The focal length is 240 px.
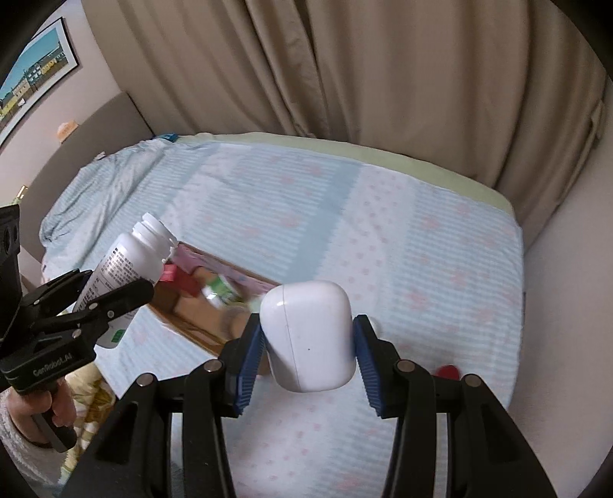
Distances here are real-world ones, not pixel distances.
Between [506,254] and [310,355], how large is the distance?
0.596m

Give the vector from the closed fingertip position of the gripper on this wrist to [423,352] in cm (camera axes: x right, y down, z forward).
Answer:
(21.3, 13.9, 24.4)

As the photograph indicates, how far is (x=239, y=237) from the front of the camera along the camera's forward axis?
57.0 cm

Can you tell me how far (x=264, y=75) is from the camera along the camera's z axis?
23.56 inches

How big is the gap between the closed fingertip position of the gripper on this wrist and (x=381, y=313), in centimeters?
33.7

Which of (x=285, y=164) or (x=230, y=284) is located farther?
(x=285, y=164)

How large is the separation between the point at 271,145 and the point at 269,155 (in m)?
0.064

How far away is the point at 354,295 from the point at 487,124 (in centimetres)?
60.5

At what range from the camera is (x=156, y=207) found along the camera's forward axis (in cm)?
70.6

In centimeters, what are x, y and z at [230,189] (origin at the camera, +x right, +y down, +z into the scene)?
(-23.7, -21.0, 67.1)

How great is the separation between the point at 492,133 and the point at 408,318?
1.888 ft

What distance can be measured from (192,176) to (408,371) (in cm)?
88.3

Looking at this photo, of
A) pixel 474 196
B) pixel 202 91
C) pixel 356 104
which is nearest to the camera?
pixel 474 196

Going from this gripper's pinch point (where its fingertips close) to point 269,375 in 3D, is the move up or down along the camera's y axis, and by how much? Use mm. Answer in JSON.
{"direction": "down", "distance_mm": 183}

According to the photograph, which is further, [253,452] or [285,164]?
[285,164]

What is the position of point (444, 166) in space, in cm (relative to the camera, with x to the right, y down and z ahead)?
(43.3, -28.8, 61.4)

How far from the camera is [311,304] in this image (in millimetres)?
91

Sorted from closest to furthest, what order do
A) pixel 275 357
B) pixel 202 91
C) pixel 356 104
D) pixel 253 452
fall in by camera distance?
pixel 275 357, pixel 253 452, pixel 356 104, pixel 202 91

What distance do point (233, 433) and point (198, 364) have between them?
164 mm

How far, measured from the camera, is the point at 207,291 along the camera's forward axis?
0.445 metres

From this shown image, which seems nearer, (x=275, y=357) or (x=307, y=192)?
(x=275, y=357)

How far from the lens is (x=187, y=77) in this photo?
69.2cm

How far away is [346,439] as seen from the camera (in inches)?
12.41

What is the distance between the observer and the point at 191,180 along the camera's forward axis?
2.424 ft

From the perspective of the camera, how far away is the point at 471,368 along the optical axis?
1.095ft

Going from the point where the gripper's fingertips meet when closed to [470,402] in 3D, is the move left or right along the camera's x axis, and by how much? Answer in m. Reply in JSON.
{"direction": "right", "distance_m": 0.049}

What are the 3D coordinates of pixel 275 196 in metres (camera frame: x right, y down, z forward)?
(-0.090, -0.168, 0.623)
